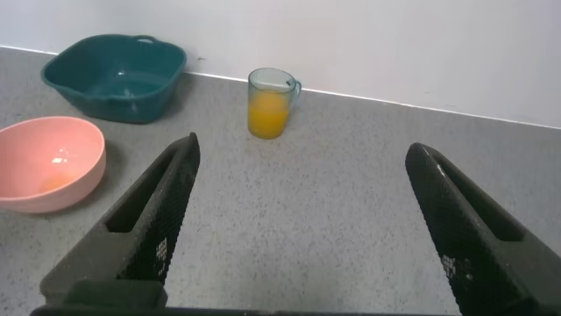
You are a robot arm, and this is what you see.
- Give me a length estimate for the cup.
A: 13 cm
B: 9 cm
- A
- Could you tell me how far apart the pink bowl at (49, 162) and the cup at (270, 104) really are?
A: 12 cm
B: 34 cm
C: 24 cm
D: 17 cm
- B
- Can you estimate how wide the cup actually is?
A: 8 cm
B: 16 cm
C: 11 cm
- A
- Compute the depth of the pink bowl in camera coordinates.
A: 11 cm
B: 6 cm
C: 21 cm
D: 41 cm
- D
